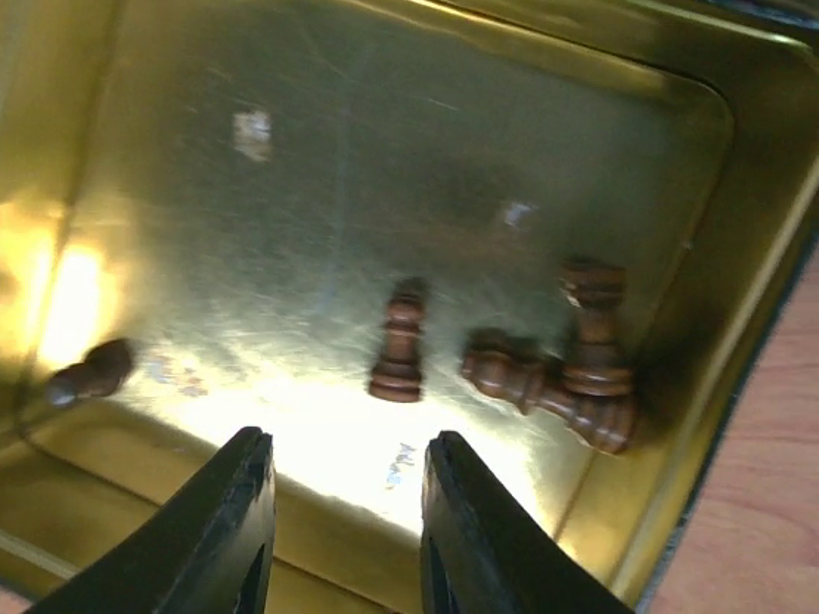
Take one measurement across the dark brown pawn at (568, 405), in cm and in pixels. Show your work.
True size ≈ 4.3 cm
Edges: (463, 366), (633, 429)
Size in pixels = √((633 − 463)² + (429 − 366)²) = 181 px
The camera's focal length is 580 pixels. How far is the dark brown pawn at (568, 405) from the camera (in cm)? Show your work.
Depth = focal length × true size ÷ size in pixels = 580 × 4.3 ÷ 181 = 13.8 cm
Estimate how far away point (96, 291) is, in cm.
17.9
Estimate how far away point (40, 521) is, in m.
0.160
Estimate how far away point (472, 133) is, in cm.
15.3
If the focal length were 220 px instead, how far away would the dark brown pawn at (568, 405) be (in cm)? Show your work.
Depth = focal length × true size ÷ size in pixels = 220 × 4.3 ÷ 181 = 5.2 cm
